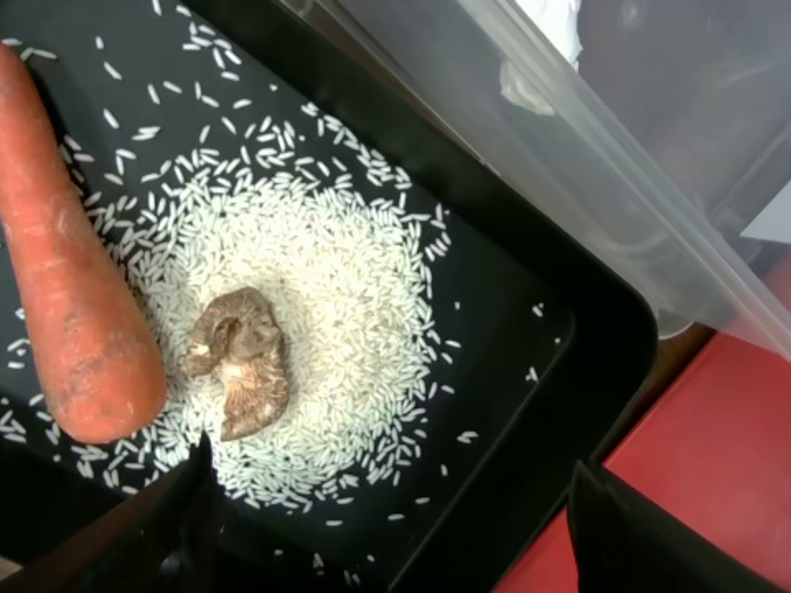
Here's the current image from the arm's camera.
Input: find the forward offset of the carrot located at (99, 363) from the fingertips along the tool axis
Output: 64 millimetres more.
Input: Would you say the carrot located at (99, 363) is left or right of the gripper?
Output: The carrot located at (99, 363)? left.
